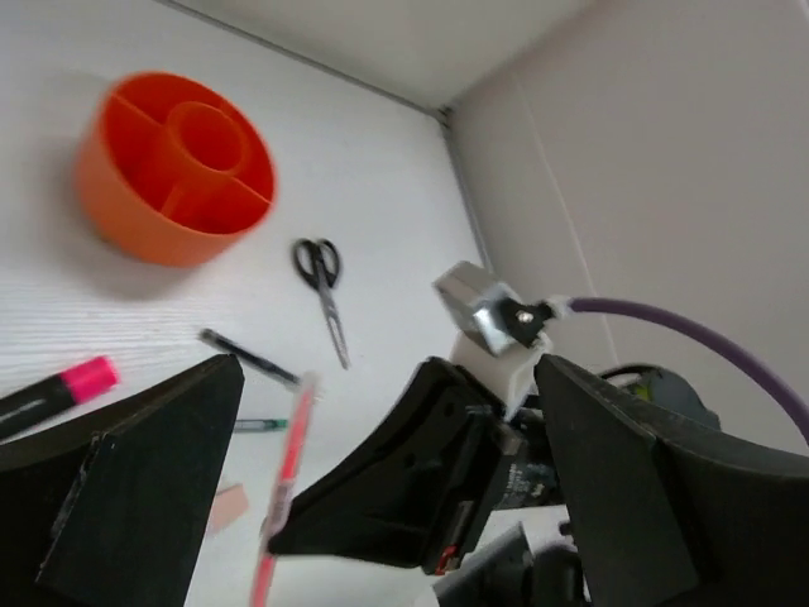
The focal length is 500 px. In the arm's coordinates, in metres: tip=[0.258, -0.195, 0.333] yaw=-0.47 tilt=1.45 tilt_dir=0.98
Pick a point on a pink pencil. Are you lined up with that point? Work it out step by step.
Pink pencil: at (293, 443)
Spot straight below the gripper: (79, 493)
Offset right in the picture ≈ 0.033 m
Offset up in the picture ≈ 0.001 m
Picture right, in the arm's axes = (cos(yaw), sin(yaw)) = (cos(-0.47), sin(-0.47)) = (0.892, -0.453)
Picture up, in the arm's axes = (-sin(yaw), cos(yaw)) = (0.453, 0.892)
Move = offset right × picture right + offset up × picture up = 0.033 × (0.892, -0.453) + 0.001 × (0.453, 0.892) = (0.030, -0.014) m
New position = tip + move = (0.258, -0.195) + (0.030, -0.014) = (0.288, -0.209) m
Length of the move = √(0.030² + (-0.014)²) = 0.033 m
Lined up (within 0.02 m)? 0.033 ≥ 0.02, so no
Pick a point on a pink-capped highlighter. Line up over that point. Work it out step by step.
Pink-capped highlighter: at (73, 386)
Spot straight below the gripper: (79, 493)
Offset right in the picture ≈ -0.028 m
Offset up in the picture ≈ 0.069 m
Picture right, in the arm's axes = (cos(yaw), sin(yaw)) = (cos(-0.47), sin(-0.47)) = (0.892, -0.453)
Picture up, in the arm's axes = (-sin(yaw), cos(yaw)) = (0.453, 0.892)
Move = offset right × picture right + offset up × picture up = -0.028 × (0.892, -0.453) + 0.069 × (0.453, 0.892) = (0.006, 0.074) m
New position = tip + move = (0.258, -0.195) + (0.006, 0.074) = (0.264, -0.121) m
Length of the move = √(0.006² + 0.074²) = 0.074 m
Lined up before the move (within 0.02 m)? 0.074 ≥ 0.02, so no
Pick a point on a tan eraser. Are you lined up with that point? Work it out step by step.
Tan eraser: at (231, 505)
Spot straight below the gripper: (79, 493)
Offset right in the picture ≈ 0.102 m
Offset up in the picture ≈ -0.001 m
Picture right, in the arm's axes = (cos(yaw), sin(yaw)) = (cos(-0.47), sin(-0.47)) = (0.892, -0.453)
Picture up, in the arm's axes = (-sin(yaw), cos(yaw)) = (0.453, 0.892)
Move = offset right × picture right + offset up × picture up = 0.102 × (0.892, -0.453) + (-0.001) × (0.453, 0.892) = (0.091, -0.047) m
New position = tip + move = (0.258, -0.195) + (0.091, -0.047) = (0.349, -0.242) m
Length of the move = √(0.091² + (-0.047)²) = 0.102 m
Lined up (within 0.02 m)? 0.102 ≥ 0.02, so no
